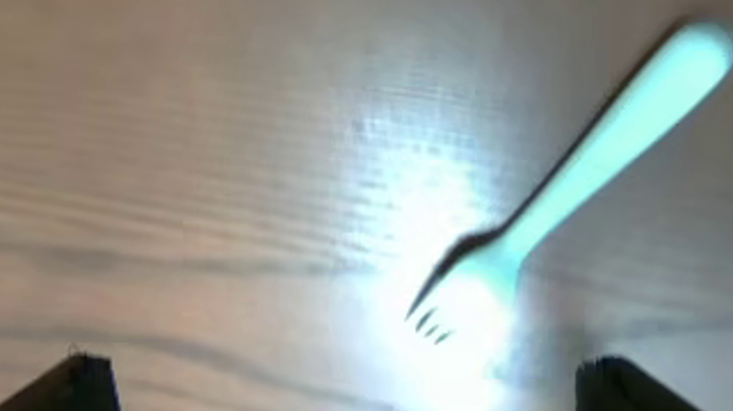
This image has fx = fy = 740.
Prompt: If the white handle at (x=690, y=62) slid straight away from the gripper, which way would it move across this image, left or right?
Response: Right.

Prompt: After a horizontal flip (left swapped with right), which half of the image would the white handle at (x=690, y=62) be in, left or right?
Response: Left.

